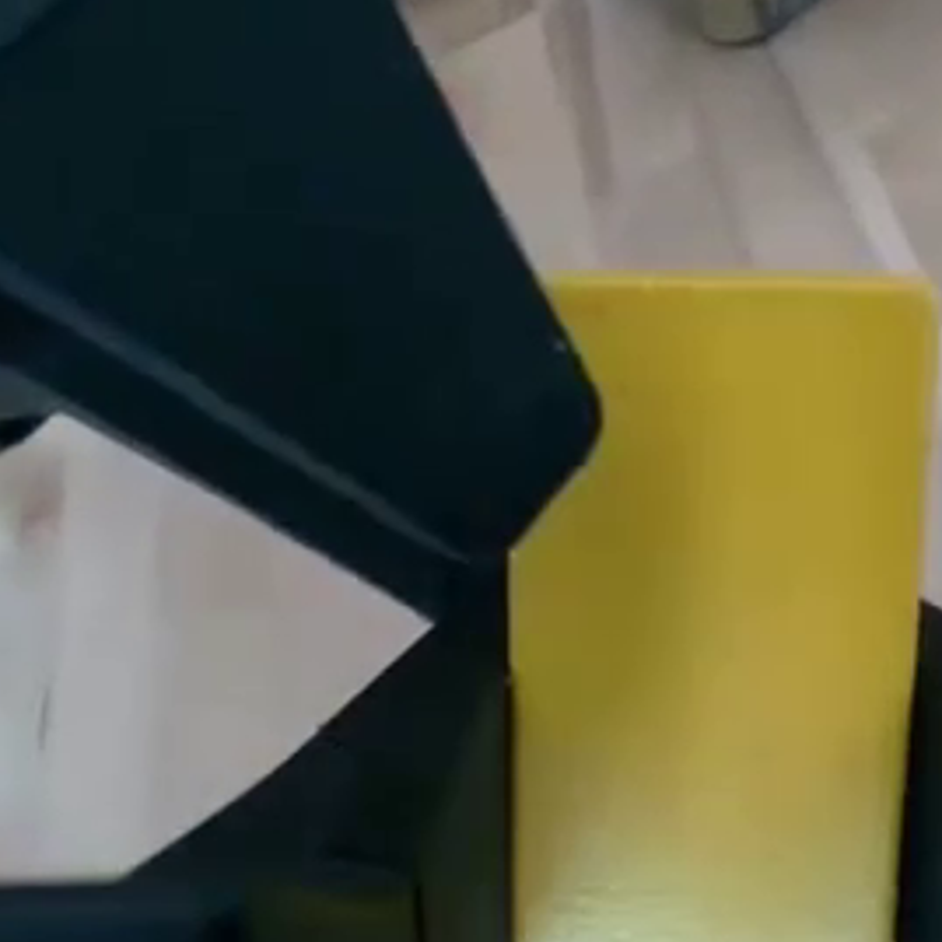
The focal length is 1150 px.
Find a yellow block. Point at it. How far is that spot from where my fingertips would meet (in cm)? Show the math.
Where the fingertips would meet: pixel (681, 642), depth ≈ 10.9 cm
Yellow block: pixel (716, 562), depth ≈ 9.0 cm
Forward = object depth − fingertip depth = 9.0 − 10.9 = -1.9 cm
Right of the fingertips ≈ 0.1 cm
Down from the fingertips ≈ -1.0 cm
Distance = √(forward² + right² + down²) = √((-1.9)² + 0.1² + (-1.0)²) = 2.1 cm
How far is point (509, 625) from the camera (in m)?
0.089
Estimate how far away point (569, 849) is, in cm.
9.3
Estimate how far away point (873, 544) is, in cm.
8.8
